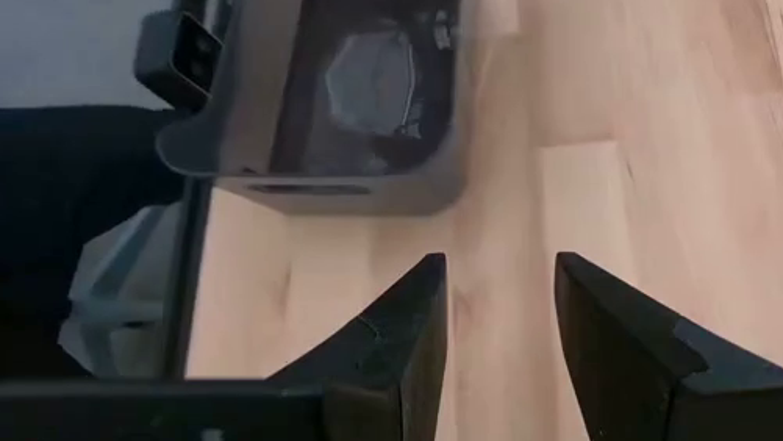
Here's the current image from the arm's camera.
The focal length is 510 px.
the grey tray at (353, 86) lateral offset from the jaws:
Left: 7.6 cm.
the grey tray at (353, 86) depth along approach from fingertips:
22.4 cm.
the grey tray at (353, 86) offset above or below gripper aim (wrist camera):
Up: 0.2 cm.
